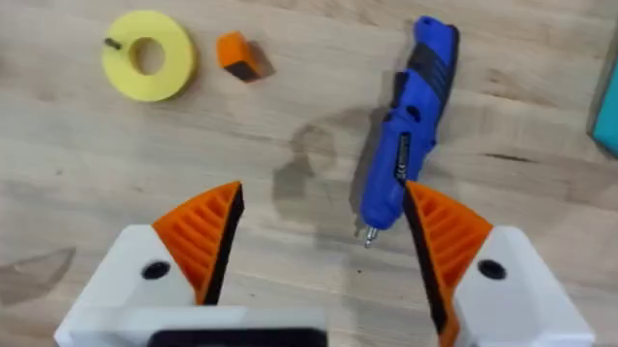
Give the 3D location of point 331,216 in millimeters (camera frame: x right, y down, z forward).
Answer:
(24, 46, 382)

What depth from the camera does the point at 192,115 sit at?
1.218 feet

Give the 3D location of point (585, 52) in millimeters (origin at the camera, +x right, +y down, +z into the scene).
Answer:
(280, -123, 353)

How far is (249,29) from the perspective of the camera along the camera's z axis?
0.359 metres

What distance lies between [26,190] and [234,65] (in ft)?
0.930

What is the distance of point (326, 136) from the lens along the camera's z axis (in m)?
0.371

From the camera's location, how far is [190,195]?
15.05 inches

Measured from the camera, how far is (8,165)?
0.383 metres

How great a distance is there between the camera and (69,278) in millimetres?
398

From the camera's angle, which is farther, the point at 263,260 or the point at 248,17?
the point at 263,260

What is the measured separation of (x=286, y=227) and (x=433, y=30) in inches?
9.55

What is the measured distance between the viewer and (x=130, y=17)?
34.5 centimetres

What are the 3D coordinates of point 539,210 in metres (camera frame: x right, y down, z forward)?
(0.246, 0.039, 0.375)

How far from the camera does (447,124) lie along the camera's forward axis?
0.366 metres

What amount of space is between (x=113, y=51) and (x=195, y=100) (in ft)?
0.291

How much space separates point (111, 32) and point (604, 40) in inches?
19.33

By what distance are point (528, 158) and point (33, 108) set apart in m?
0.521

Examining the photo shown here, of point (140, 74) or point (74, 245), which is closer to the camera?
point (140, 74)

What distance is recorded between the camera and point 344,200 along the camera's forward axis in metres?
0.379

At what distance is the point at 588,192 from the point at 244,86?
1.241 ft
